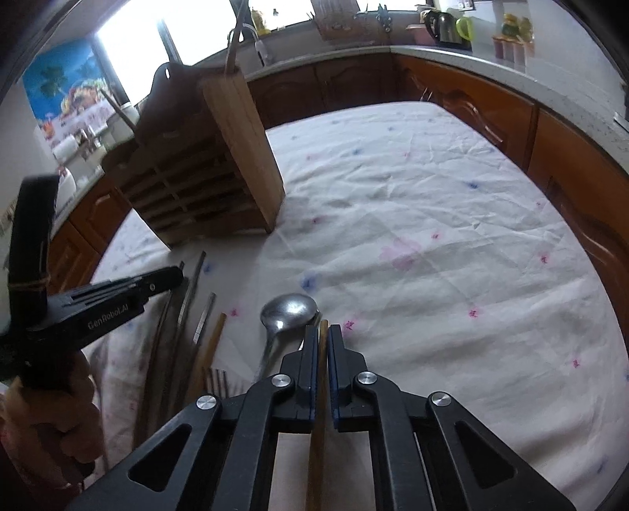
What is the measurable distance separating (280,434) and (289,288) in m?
0.088

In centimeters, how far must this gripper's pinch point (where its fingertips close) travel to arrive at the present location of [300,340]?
1.1

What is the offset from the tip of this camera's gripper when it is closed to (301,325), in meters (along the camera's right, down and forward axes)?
(-0.011, -0.005, 0.003)

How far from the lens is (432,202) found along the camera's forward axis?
0.542ft

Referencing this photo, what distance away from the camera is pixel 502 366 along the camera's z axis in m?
0.089

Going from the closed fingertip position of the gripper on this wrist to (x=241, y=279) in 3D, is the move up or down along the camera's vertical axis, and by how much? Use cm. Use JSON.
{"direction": "up", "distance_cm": 2.9}

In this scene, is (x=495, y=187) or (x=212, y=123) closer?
(x=212, y=123)

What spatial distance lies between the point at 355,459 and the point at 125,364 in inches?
7.63

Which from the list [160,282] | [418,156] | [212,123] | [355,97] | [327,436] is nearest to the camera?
[327,436]

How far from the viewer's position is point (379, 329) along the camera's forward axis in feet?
0.400

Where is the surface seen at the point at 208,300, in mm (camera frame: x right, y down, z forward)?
(-81, 23, 164)

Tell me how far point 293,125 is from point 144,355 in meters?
0.374

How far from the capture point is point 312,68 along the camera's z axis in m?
0.738

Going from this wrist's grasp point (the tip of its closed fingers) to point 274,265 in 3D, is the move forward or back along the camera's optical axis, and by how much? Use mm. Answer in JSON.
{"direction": "forward", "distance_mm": 38}

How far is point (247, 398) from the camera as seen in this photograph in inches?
2.68

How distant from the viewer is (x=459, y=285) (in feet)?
0.402

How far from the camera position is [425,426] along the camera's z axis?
6.1 centimetres

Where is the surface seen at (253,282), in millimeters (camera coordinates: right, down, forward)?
(-45, 9, 163)

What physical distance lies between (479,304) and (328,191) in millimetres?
150

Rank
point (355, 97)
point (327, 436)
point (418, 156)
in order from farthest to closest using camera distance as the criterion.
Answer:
point (355, 97) → point (418, 156) → point (327, 436)

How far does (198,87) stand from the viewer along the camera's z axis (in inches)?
3.89

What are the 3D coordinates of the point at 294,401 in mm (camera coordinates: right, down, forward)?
(-8, 45, 74)

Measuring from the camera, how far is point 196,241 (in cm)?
21.3

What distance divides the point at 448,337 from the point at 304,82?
1.067m

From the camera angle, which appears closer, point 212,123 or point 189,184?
point 212,123

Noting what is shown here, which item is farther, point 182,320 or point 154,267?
point 154,267

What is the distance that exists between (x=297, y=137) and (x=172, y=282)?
9.98 inches
